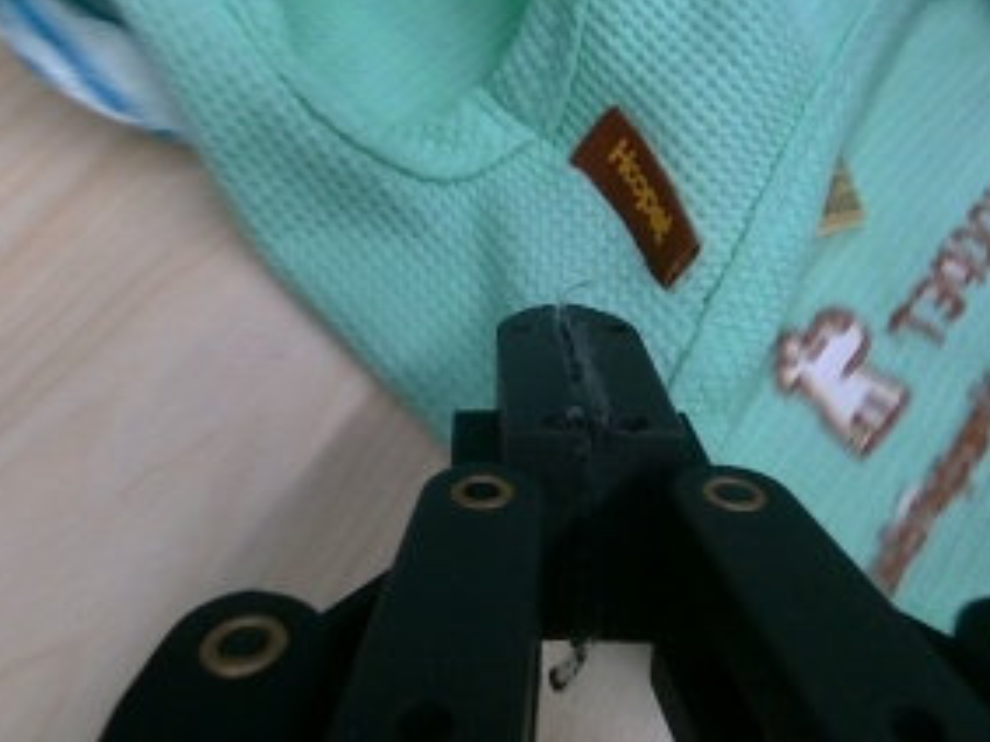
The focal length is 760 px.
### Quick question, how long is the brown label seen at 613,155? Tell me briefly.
It comes to about 2.8 cm.

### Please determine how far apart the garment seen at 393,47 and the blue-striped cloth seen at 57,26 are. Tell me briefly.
5.9 cm

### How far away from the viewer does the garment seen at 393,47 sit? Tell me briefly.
The depth is 14.5 cm.

